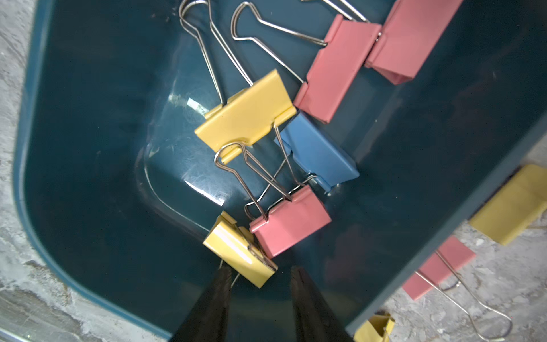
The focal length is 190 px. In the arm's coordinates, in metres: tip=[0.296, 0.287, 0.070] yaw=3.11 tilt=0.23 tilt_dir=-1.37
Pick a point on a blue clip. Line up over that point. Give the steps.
Blue clip: pixel (318, 156)
Going straight down, the gripper lands at: (266, 233)
Error right in the image ≈ 0.031 m
Error up in the image ≈ 0.050 m
Image right, in the arm's axes = (cos(yaw), sin(yaw)) = (cos(3.11), sin(3.11)) = (-1.000, 0.032)
Image up, in the arm's axes = (-sin(yaw), cos(yaw)) = (-0.032, -1.000)
Move = error right · image right + error up · image up = 0.031 · (-1.000, 0.032) + 0.050 · (-0.032, -1.000) = (-0.033, -0.049) m
New position = tip + move = (0.296, 0.287) + (-0.033, -0.049) = (0.263, 0.238) m
Distance to move = √((-0.033)² + (-0.049)²) = 0.059 m
Lined up already (within 0.02 m)? 0.059 ≥ 0.02, so no
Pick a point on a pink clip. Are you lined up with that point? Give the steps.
Pink clip: pixel (418, 19)
Going straight down, the gripper lands at: (266, 233)
Error right in the image ≈ 0.076 m
Error up in the image ≈ 0.116 m
Image right, in the arm's axes = (cos(yaw), sin(yaw)) = (cos(3.11), sin(3.11)) = (-1.000, 0.032)
Image up, in the arm's axes = (-sin(yaw), cos(yaw)) = (-0.032, -1.000)
Move = error right · image right + error up · image up = 0.076 · (-1.000, 0.032) + 0.116 · (-0.032, -1.000) = (-0.080, -0.114) m
New position = tip + move = (0.296, 0.287) + (-0.080, -0.114) = (0.216, 0.173) m
Distance to move = √((-0.080)² + (-0.114)²) = 0.139 m
Lined up (within 0.02 m)? 0.139 ≥ 0.02, so no
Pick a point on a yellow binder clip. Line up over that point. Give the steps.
Yellow binder clip: pixel (240, 120)
Going straight down, the gripper lands at: (266, 233)
Error right in the image ≈ -0.014 m
Error up in the image ≈ 0.071 m
Image right, in the arm's axes = (cos(yaw), sin(yaw)) = (cos(3.11), sin(3.11)) = (-1.000, 0.032)
Image up, in the arm's axes = (-sin(yaw), cos(yaw)) = (-0.032, -1.000)
Move = error right · image right + error up · image up = -0.014 · (-1.000, 0.032) + 0.071 · (-0.032, -1.000) = (0.012, -0.071) m
New position = tip + move = (0.296, 0.287) + (0.012, -0.071) = (0.308, 0.216) m
Distance to move = √(0.012² + (-0.071)²) = 0.072 m
Lined up already (within 0.02 m)? 0.072 ≥ 0.02, so no
